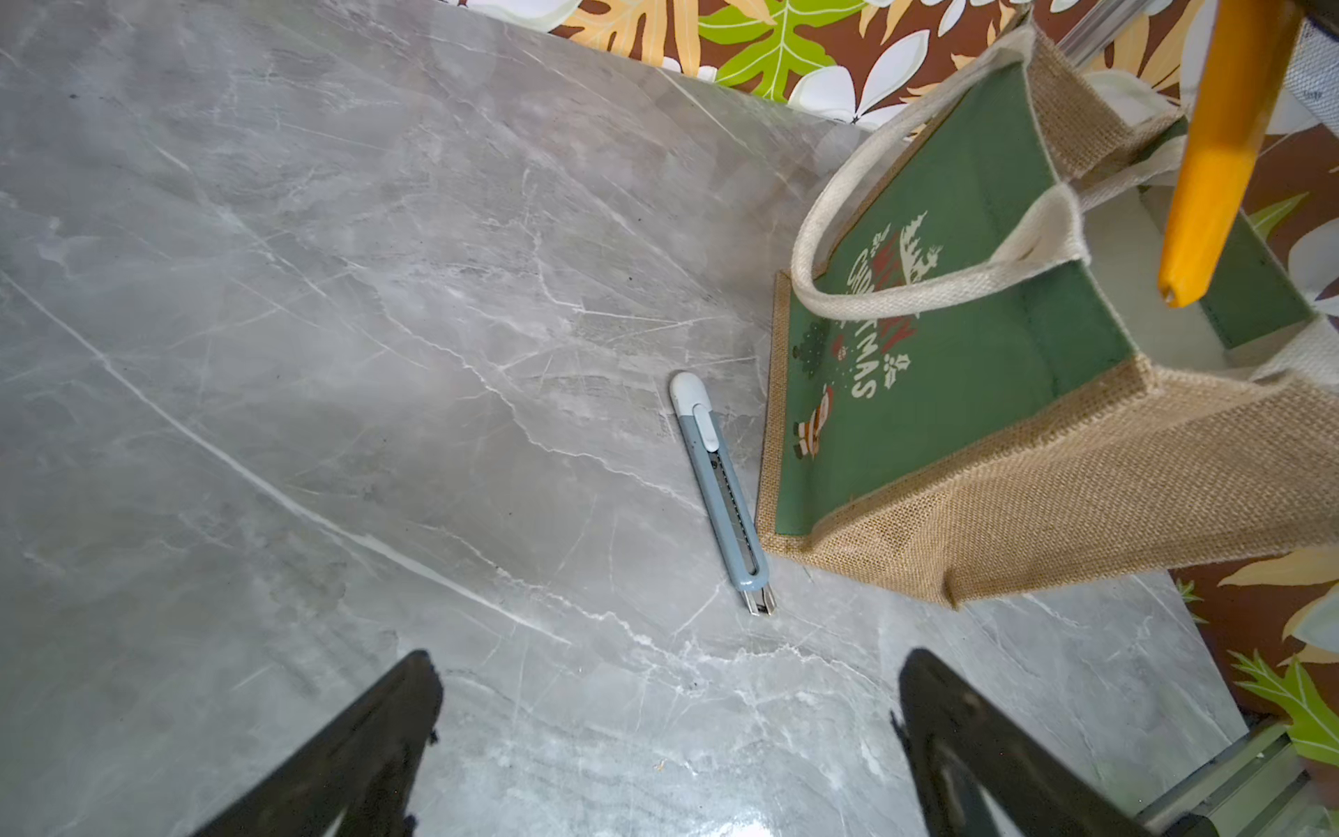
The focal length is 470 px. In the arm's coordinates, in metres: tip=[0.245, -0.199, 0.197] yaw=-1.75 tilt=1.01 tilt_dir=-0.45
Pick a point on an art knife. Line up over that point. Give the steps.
Art knife: at (720, 492)
Going straight down, the gripper lands at: (530, 678)
Gap right in the image ≈ 0.111 m
Gap up in the image ≈ 0.104 m
Image right, in the arm's axes = (cos(yaw), sin(yaw)) = (cos(-1.75), sin(-1.75)) = (-0.178, -0.984)
Image up, in the arm's axes = (-sin(yaw), cos(yaw)) = (0.984, -0.178)
Move = gap right × image right + gap up × image up = 0.111 × (-0.178, -0.984) + 0.104 × (0.984, -0.178) = (0.083, -0.128) m
Goal = tip + move = (0.245, -0.199) + (0.083, -0.128) = (0.328, -0.327) m
Length of the move = √(0.083² + (-0.128)²) = 0.153 m
Already lined up (within 0.02 m)? 0.153 ≥ 0.02, so no
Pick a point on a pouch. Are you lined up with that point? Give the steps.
Pouch: at (942, 406)
Going straight down, the gripper lands at: (530, 678)
Gap right in the image ≈ 0.155 m
Gap up in the image ≈ 0.105 m
Image right, in the arm's axes = (cos(yaw), sin(yaw)) = (cos(-1.75), sin(-1.75)) = (-0.178, -0.984)
Image up, in the arm's axes = (-sin(yaw), cos(yaw)) = (0.984, -0.178)
Move = gap right × image right + gap up × image up = 0.155 × (-0.178, -0.984) + 0.105 × (0.984, -0.178) = (0.076, -0.171) m
Goal = tip + move = (0.245, -0.199) + (0.076, -0.171) = (0.321, -0.370) m
Length of the move = √(0.076² + (-0.171)²) = 0.187 m
Lined up (within 0.02 m)? 0.187 ≥ 0.02, so no
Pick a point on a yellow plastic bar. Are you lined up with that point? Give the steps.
Yellow plastic bar: at (1216, 160)
Going straight down, the gripper lands at: (530, 678)
Gap right in the image ≈ 0.157 m
Gap up in the image ≈ 0.135 m
Image right, in the arm's axes = (cos(yaw), sin(yaw)) = (cos(-1.75), sin(-1.75)) = (-0.178, -0.984)
Image up, in the arm's axes = (-sin(yaw), cos(yaw)) = (0.984, -0.178)
Move = gap right × image right + gap up × image up = 0.157 × (-0.178, -0.984) + 0.135 × (0.984, -0.178) = (0.105, -0.179) m
Goal = tip + move = (0.245, -0.199) + (0.105, -0.179) = (0.350, -0.378) m
Length of the move = √(0.105² + (-0.179)²) = 0.208 m
Lined up (within 0.02 m)? 0.208 ≥ 0.02, so no
